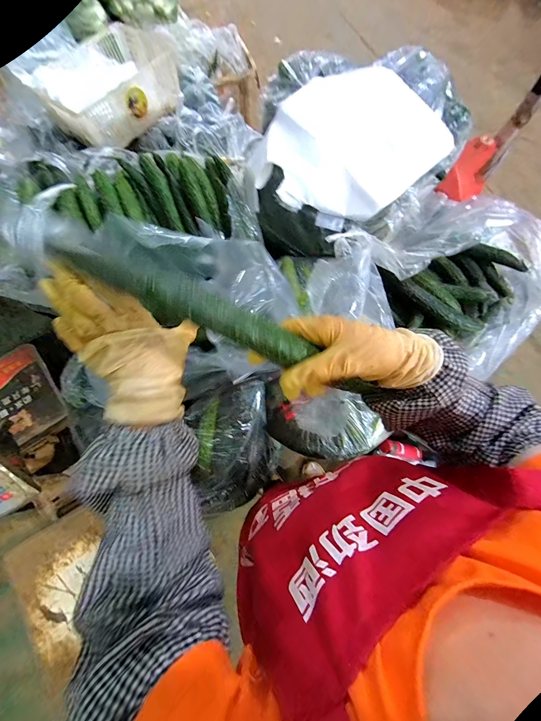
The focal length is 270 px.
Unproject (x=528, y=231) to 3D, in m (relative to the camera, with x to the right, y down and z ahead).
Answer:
(0.541, -0.270, 0.564)

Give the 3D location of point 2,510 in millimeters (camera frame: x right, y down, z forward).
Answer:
(-526, 296, 528)

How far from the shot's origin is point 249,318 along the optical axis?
8.90 inches

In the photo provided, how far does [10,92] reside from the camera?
111.8cm

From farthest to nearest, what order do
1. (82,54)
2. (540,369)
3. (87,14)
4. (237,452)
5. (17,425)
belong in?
(87,14) → (540,369) → (82,54) → (17,425) → (237,452)

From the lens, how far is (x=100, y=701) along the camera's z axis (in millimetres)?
169

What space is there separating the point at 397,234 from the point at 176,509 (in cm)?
66.1

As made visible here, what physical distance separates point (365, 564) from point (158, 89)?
1.592 m

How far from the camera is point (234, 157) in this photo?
927 millimetres

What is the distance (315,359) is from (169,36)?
7.470ft

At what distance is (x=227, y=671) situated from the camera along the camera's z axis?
0.181 meters

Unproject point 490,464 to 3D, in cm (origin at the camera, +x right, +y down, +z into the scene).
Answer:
(22.4, 10.6, 27.3)

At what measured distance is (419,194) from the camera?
1.995 feet

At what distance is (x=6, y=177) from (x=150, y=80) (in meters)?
0.767

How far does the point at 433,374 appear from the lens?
0.253m

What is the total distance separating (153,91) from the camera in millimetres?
1058

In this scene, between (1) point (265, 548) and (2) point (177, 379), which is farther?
(1) point (265, 548)

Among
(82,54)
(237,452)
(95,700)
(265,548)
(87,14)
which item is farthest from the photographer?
(87,14)

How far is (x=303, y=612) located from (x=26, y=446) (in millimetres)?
1218

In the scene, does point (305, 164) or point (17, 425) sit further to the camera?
point (17, 425)

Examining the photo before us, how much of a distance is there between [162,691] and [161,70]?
1619 mm

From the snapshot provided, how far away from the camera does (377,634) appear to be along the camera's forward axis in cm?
15.8

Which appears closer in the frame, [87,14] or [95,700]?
[95,700]
